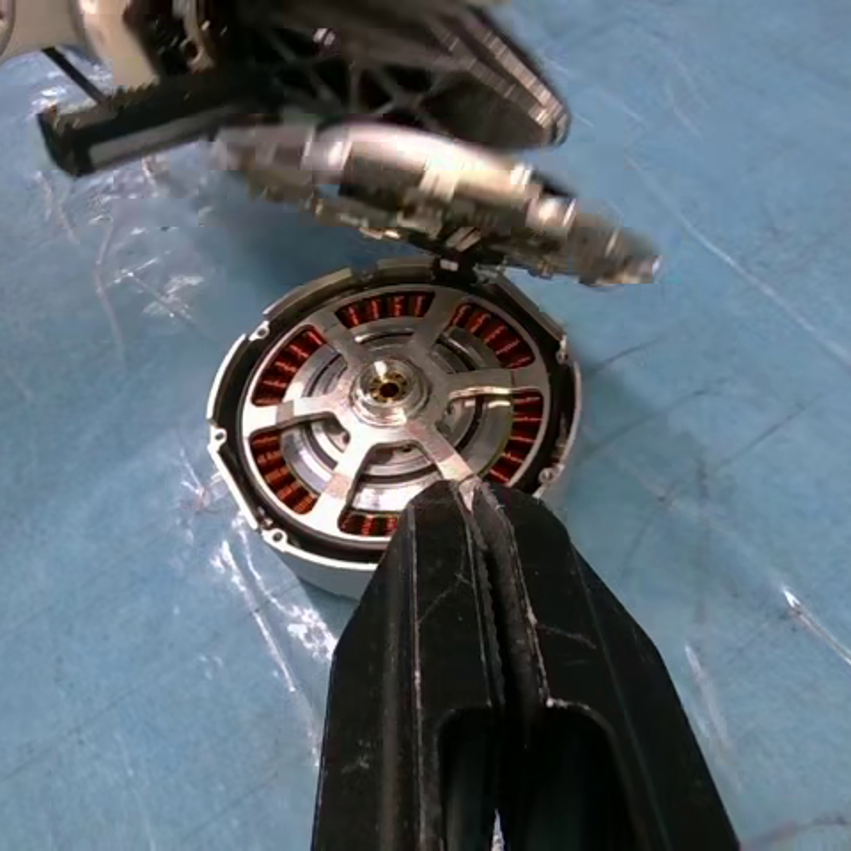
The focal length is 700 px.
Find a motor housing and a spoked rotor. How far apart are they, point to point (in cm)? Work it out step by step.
Motor housing: at (304, 530), depth: about 15.9 cm
Spoked rotor: at (389, 380), depth: about 17.2 cm
Difference in the image plane: about 4.0 cm
Depth difference = 17.2 - 15.9 = 1.3 cm
Straight-line distance = sqrt(difference in the image plane^2 + depth difference^2) = sqrt(4.0^2 + 1.3^2) = 4.2 cm
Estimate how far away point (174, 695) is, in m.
0.17
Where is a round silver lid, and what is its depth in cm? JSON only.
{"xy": [433, 187], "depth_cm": 11.4}
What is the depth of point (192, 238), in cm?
27.0
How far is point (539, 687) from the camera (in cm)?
6.1
